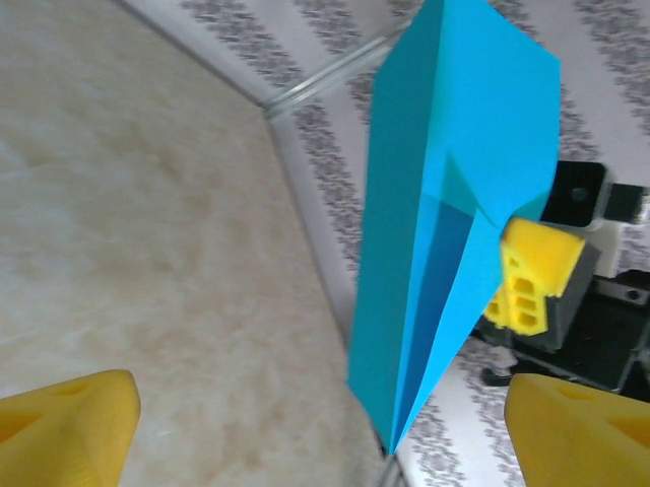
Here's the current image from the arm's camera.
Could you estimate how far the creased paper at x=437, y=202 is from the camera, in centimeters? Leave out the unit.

16.0

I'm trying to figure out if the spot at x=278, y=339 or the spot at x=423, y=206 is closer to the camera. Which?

spot at x=423, y=206

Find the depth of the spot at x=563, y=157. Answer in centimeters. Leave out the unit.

65.6

